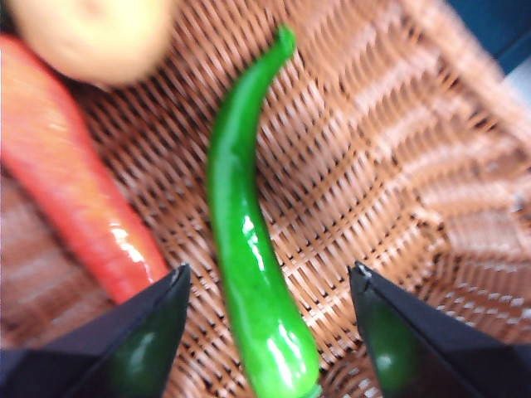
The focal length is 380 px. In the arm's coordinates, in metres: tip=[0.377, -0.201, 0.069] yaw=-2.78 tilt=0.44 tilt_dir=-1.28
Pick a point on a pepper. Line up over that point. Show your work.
Pepper: pixel (248, 241)
Going straight down, the gripper lands at: (270, 270)
Offset right in the picture ≈ -0.008 m
Offset up in the picture ≈ 0.012 m
Picture right, in the arm's axes = (cos(yaw), sin(yaw)) = (cos(-2.78), sin(-2.78)) = (-0.935, -0.354)
Picture up, in the arm's axes = (-sin(yaw), cos(yaw)) = (0.354, -0.935)
Move = offset right · picture right + offset up · picture up = -0.008 · (-0.935, -0.354) + 0.012 · (0.354, -0.935) = (0.012, -0.008) m
New position = tip + move = (0.377, -0.201) + (0.012, -0.008) = (0.389, -0.209) m
Distance to move = √(0.012² + (-0.008)²) = 0.014 m
Lined up already (within 0.02 m)? 0.014 < 0.02, so yes
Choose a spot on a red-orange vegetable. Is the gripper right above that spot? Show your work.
Red-orange vegetable: pixel (74, 182)
Going straight down, the gripper lands at: (270, 270)
Offset right in the picture ≈ -0.076 m
Offset up in the picture ≈ 0.035 m
Picture right, in the arm's axes = (cos(yaw), sin(yaw)) = (cos(-2.78), sin(-2.78)) = (-0.935, -0.354)
Picture up, in the arm's axes = (-sin(yaw), cos(yaw)) = (0.354, -0.935)
Move = offset right · picture right + offset up · picture up = -0.076 · (-0.935, -0.354) + 0.035 · (0.354, -0.935) = (0.083, -0.006) m
New position = tip + move = (0.377, -0.201) + (0.083, -0.006) = (0.460, -0.207) m
Distance to move = √(0.083² + (-0.006)²) = 0.083 m
Lined up (within 0.02 m)? 0.083 ≥ 0.02, so no
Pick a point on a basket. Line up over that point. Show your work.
Basket: pixel (391, 141)
Going straight down, the gripper lands at: (270, 270)
Offset right in the picture ≈ 0.056 m
Offset up in the picture ≈ 0.057 m
Picture right, in the arm's axes = (cos(yaw), sin(yaw)) = (cos(-2.78), sin(-2.78)) = (-0.935, -0.354)
Picture up, in the arm's axes = (-sin(yaw), cos(yaw)) = (0.354, -0.935)
Move = offset right · picture right + offset up · picture up = 0.056 · (-0.935, -0.354) + 0.057 · (0.354, -0.935) = (-0.032, -0.073) m
New position = tip + move = (0.377, -0.201) + (-0.032, -0.073) = (0.345, -0.274) m
Distance to move = √((-0.032)² + (-0.073)²) = 0.080 m
Lined up already (within 0.02 m)? 0.080 ≥ 0.02, so no
